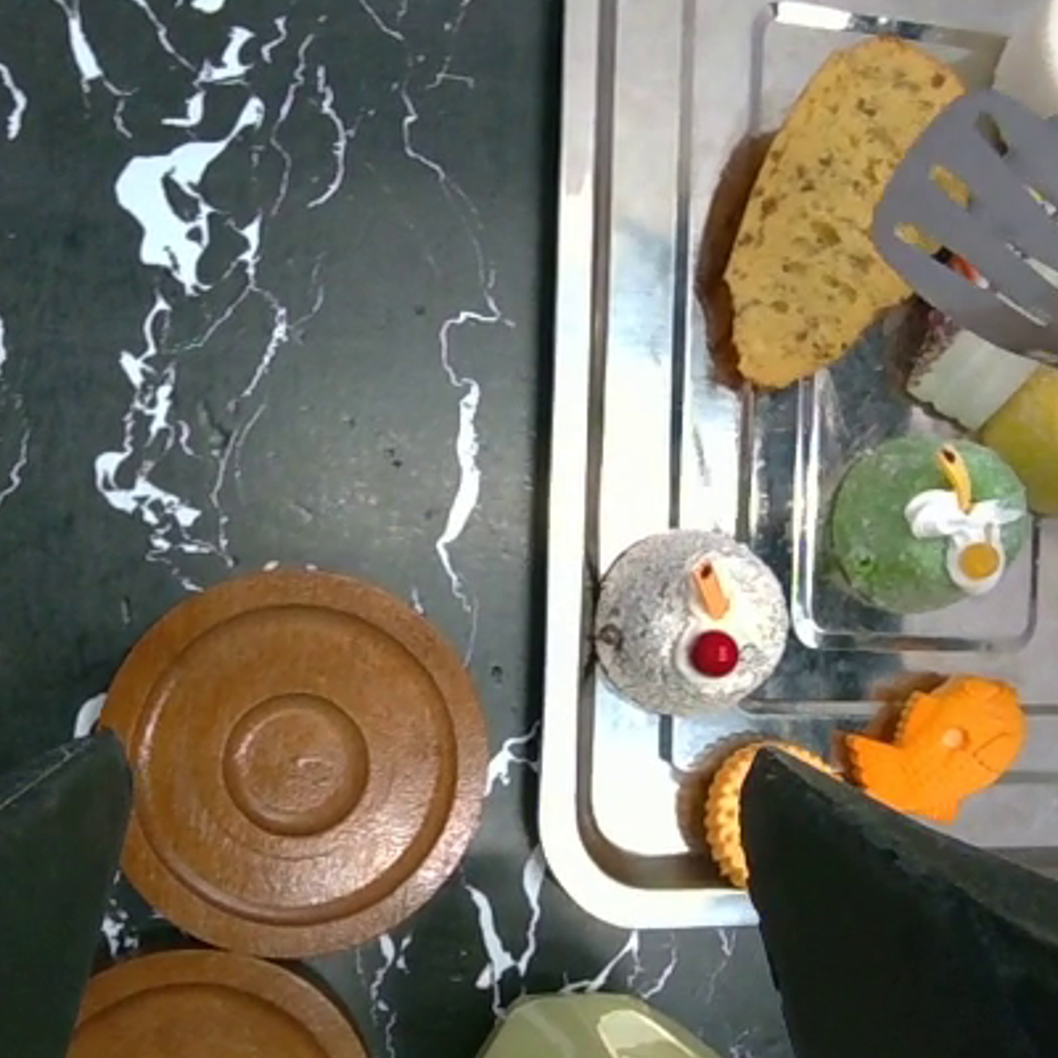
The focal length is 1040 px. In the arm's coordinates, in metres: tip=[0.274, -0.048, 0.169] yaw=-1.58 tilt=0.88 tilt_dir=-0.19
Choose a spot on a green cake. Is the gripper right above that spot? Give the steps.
Green cake: pixel (956, 490)
Spot straight below the gripper: (330, 690)
Gap right in the picture ≈ 0.177 m
Gap up in the picture ≈ 0.057 m
Picture right, in the arm's axes = (cos(yaw), sin(yaw)) = (cos(-1.58), sin(-1.58)) = (-0.009, -1.000)
Picture up, in the arm's axes = (-sin(yaw), cos(yaw)) = (1.000, -0.009)
Move = gap right × picture right + gap up × picture up = 0.177 × (-0.009, -1.000) + 0.057 × (1.000, -0.009) = (0.055, -0.178) m
Target = tip + move = (0.274, -0.048) + (0.055, -0.178) = (0.329, -0.226) m
Length of the move = √(0.055² + (-0.178)²) = 0.186 m
Lined up (within 0.02 m)? 0.186 ≥ 0.02, so no
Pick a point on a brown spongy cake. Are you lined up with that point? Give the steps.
Brown spongy cake: pixel (810, 281)
Spot straight below the gripper: (330, 690)
Gap right in the picture ≈ 0.141 m
Gap up in the picture ≈ 0.120 m
Picture right, in the arm's axes = (cos(yaw), sin(yaw)) = (cos(-1.58), sin(-1.58)) = (-0.009, -1.000)
Picture up, in the arm's axes = (-sin(yaw), cos(yaw)) = (1.000, -0.009)
Move = gap right × picture right + gap up × picture up = 0.141 × (-0.009, -1.000) + 0.120 × (1.000, -0.009) = (0.119, -0.142) m
Target = tip + move = (0.274, -0.048) + (0.119, -0.142) = (0.393, -0.190) m
Length of the move = √(0.119² + (-0.142)²) = 0.185 m
Lined up (within 0.02 m)? 0.185 ≥ 0.02, so no
